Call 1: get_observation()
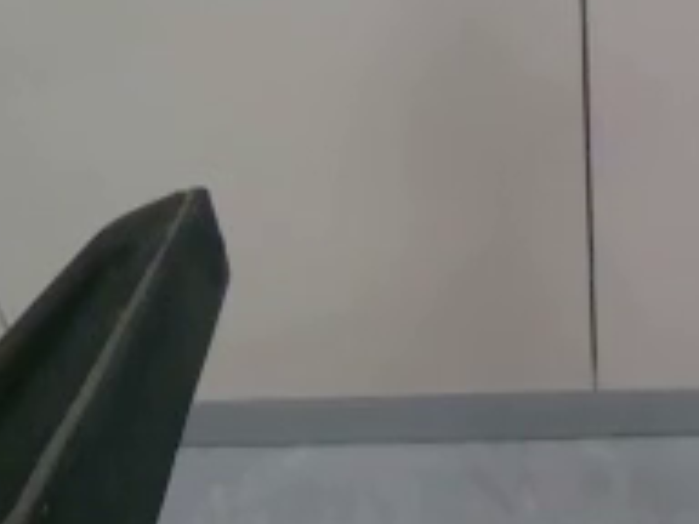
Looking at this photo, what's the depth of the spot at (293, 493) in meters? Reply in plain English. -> Looking through the camera, the spot at (293, 493) is about 0.990 m away.
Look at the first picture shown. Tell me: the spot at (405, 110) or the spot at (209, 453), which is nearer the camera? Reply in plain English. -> Out of the spot at (405, 110) and the spot at (209, 453), closest to the camera is the spot at (405, 110).
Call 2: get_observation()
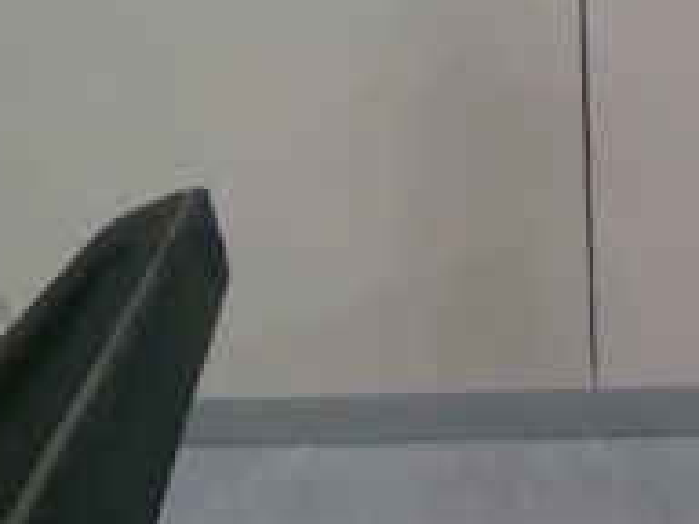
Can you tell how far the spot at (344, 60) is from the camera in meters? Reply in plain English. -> The camera is separated from the spot at (344, 60) by 0.717 m.
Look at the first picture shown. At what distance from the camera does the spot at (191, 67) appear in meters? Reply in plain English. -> Looking through the camera, the spot at (191, 67) is about 0.728 m away.
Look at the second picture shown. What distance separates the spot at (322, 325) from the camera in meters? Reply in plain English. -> Along the camera's viewing axis, the spot at (322, 325) is 0.868 m out.
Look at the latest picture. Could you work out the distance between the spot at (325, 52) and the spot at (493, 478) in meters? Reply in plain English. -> The real-world distance between the spot at (325, 52) and the spot at (493, 478) is approximately 0.417 m.
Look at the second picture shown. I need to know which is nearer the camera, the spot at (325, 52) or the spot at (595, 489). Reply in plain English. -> When the spot at (325, 52) and the spot at (595, 489) are compared by distance to the camera, the closer is the spot at (325, 52).
